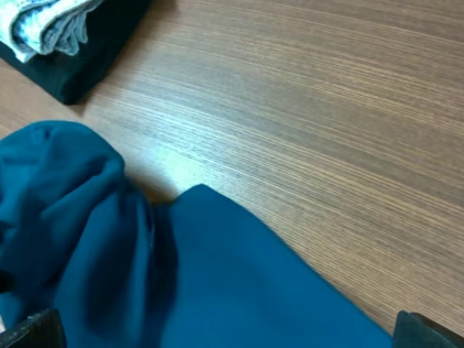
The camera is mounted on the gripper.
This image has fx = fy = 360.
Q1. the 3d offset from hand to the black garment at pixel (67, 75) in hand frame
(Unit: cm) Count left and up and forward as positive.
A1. 19.0, 3.1, 34.2

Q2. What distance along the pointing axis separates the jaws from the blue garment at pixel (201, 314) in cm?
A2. 15.9

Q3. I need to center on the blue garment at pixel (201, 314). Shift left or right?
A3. left

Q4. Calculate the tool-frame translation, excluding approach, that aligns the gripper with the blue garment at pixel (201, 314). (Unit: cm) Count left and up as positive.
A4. 3.0, -14.2

